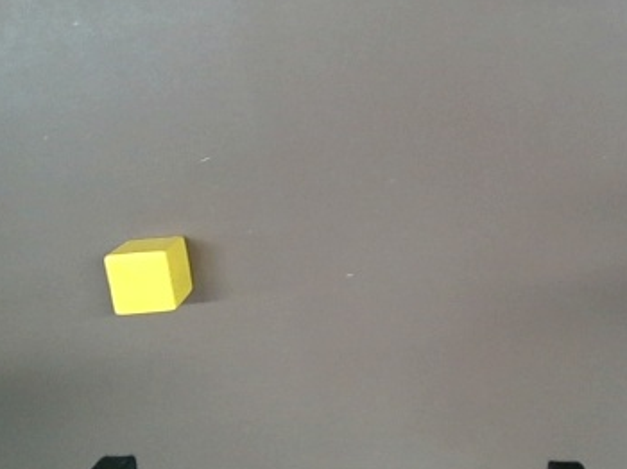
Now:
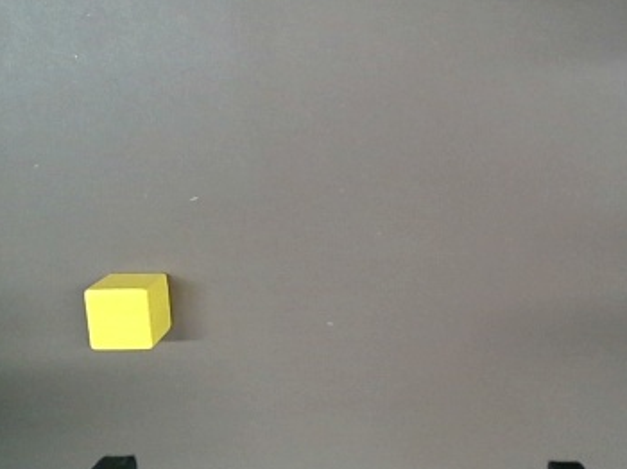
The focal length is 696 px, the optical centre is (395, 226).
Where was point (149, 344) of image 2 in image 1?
[172, 306]
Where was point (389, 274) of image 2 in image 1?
[405, 221]
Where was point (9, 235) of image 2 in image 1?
[25, 208]
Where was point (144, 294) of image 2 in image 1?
[163, 257]
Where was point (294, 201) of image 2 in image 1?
[305, 154]
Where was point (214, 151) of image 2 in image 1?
[221, 109]
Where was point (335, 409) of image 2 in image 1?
[361, 359]
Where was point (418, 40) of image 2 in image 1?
out of view
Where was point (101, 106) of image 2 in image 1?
[105, 72]
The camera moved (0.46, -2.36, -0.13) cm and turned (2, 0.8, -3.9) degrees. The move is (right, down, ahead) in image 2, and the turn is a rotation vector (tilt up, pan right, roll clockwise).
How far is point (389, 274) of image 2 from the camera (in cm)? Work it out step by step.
In image 1: (405, 221)
Lens distortion: small
Without the rotation = (405, 221) rotated by (-2, -0.8, 3.9) degrees = (395, 246)
Parallax in y = 246 - 274 = -28 px
Pixels from centre = 246 - 226 = 20 px
Depth = (focal length * move down - pixels from centre * move ahead) / parallax = (696 * (-2.36) - 20 * (-0.13)) / (-28) = (-1642.56 - (-2.6)) / (-28) = -1639.96 / (-28) = 58.6 cm
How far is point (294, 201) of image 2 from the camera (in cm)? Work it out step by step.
In image 1: (305, 154)
Lens distortion: small
Without the rotation = (305, 154) rotated by (-2, -0.8, 3.9) degrees = (300, 172)
Parallax in y = 172 - 201 = -29 px
Pixels from centre = 172 - 226 = -54 px
Depth = (focal length * move down - pixels from centre * move ahead) / parallax = (696 * (-2.36) - (-54) * (-0.13)) / (-29) = (-1642.56 - 7.02) / (-29) = -1649.58 / (-29) = 56.9 cm
